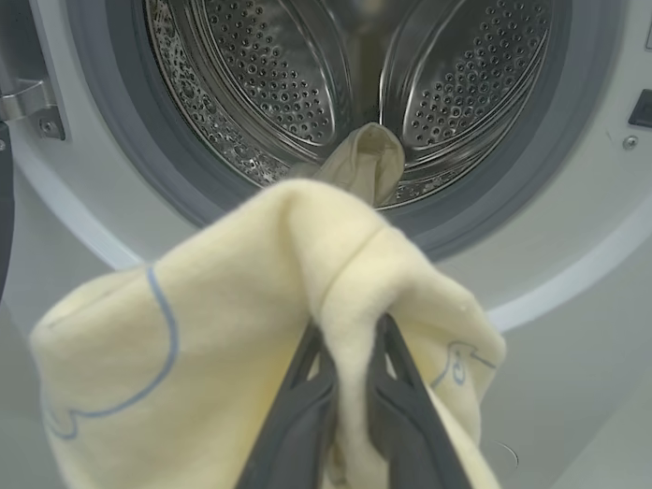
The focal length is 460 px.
Which is nearest the camera out of the spot at (491, 162) and the spot at (425, 35)?
the spot at (491, 162)

Check which of the spot at (15, 403) and the spot at (570, 261) is farther from the camera.
I'd go with the spot at (15, 403).

Looking at this photo, would you say the spot at (636, 431) is nearer to the camera than the spot at (240, 179)?
nope

What distance separates the spot at (239, 190) from the camera?
Roughly 15.7 inches from the viewpoint.

Please determine how far apart the spot at (239, 190) and the spot at (240, 179) are.
Looks like 0.7 inches.

